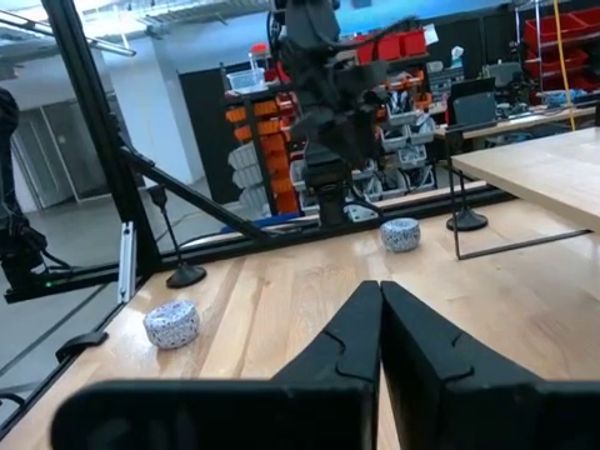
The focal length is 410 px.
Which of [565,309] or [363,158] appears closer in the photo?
[565,309]

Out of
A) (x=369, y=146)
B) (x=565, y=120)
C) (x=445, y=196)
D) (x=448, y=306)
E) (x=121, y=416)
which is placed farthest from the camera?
(x=565, y=120)

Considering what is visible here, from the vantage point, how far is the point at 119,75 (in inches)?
197.47

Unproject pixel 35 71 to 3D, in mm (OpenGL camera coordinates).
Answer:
(-2964, 1726, -4832)

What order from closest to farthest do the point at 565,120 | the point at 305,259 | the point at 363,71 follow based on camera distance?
the point at 363,71 → the point at 305,259 → the point at 565,120

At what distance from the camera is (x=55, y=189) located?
511.5 cm

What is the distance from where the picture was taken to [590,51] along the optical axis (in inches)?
132.77

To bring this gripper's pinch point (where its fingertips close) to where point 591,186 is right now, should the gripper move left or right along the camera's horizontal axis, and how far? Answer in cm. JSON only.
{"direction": "right", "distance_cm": 20.2}

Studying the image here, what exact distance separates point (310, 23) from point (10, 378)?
2737 mm

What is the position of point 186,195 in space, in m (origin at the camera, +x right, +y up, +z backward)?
(-0.205, 0.054, -0.765)

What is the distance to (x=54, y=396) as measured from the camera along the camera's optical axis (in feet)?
1.53

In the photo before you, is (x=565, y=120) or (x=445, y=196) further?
(x=565, y=120)

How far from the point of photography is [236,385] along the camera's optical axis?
3.6 cm

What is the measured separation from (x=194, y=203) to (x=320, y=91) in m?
0.35

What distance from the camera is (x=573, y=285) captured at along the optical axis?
426 mm

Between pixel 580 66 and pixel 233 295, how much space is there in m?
4.11

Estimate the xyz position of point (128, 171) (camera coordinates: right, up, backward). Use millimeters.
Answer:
(-300, 93, -740)

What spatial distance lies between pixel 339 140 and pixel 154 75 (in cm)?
506.4

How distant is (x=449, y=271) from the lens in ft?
1.73

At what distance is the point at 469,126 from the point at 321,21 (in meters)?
1.98

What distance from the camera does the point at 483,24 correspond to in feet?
13.73

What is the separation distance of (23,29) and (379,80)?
16.494 feet

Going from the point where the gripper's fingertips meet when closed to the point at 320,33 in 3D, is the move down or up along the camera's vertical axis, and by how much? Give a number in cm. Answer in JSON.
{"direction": "up", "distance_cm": 24.6}

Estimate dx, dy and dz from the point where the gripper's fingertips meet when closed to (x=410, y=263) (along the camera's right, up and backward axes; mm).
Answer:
(144, -37, -479)

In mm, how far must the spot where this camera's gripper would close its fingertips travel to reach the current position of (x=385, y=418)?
254

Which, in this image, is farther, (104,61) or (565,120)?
(104,61)

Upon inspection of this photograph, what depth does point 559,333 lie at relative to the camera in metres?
0.36
